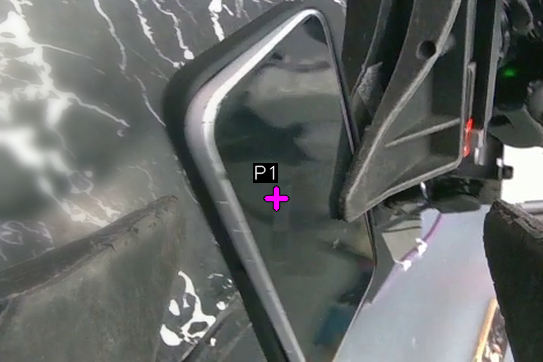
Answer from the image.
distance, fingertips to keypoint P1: 28 millimeters
